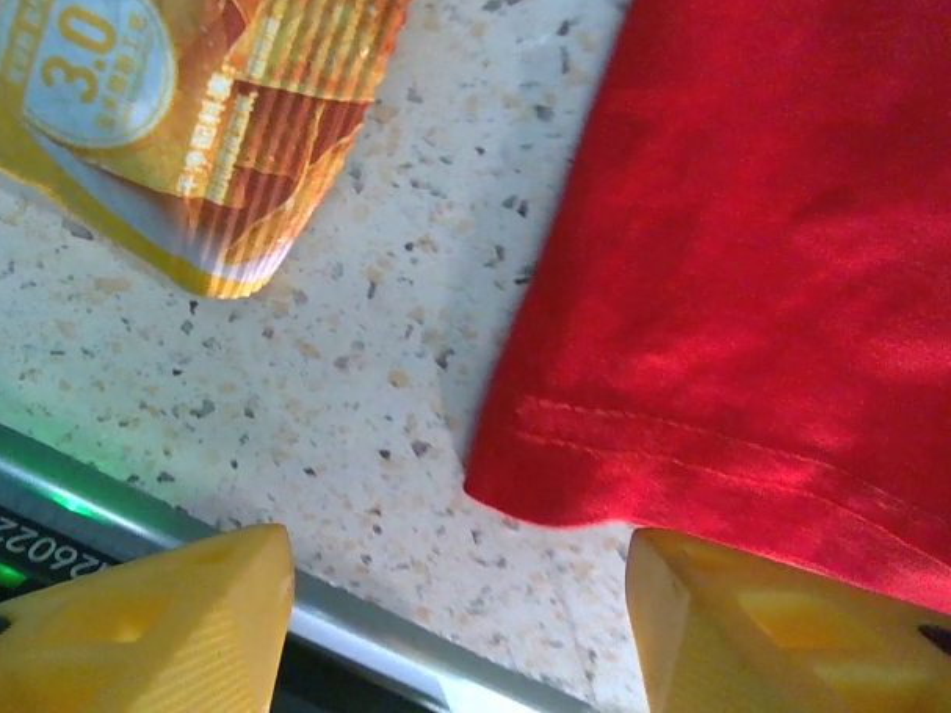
Is the red cloth at (x=726, y=364) less or more of a hazard to an arm working on the left side of the view than to one on the right?
Answer: less
To get the yellow snack bag at (x=184, y=101) out of the picture by the shortest sideways route, do I slide it left or right?
Answer: left
